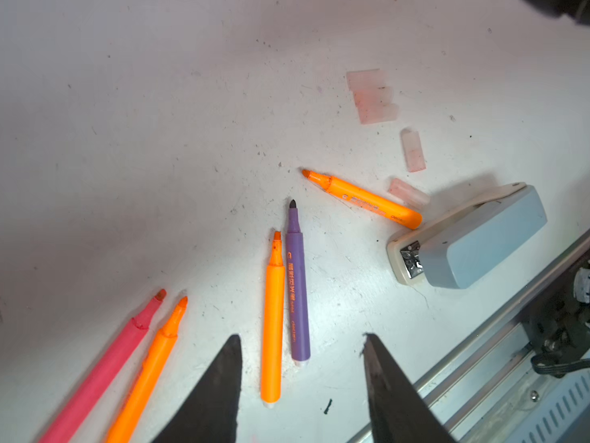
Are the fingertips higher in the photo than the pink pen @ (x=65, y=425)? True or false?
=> True.
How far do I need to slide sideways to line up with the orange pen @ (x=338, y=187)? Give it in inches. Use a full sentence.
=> The lateral shift required before the jaws line up with the orange pen @ (x=338, y=187) is 1.3 in to the right.
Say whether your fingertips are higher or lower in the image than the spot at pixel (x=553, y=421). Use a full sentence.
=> The fingertips are higher in the image.
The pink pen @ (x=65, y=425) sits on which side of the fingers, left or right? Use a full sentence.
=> To line up with the pink pen @ (x=65, y=425), the gripper must shift left.
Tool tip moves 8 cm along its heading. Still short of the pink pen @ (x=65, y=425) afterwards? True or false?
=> False.
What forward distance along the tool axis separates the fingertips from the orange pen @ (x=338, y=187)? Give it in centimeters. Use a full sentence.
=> The forward offset of the orange pen @ (x=338, y=187) from the gripper's fingertips along the tool axis is 15.2 cm.
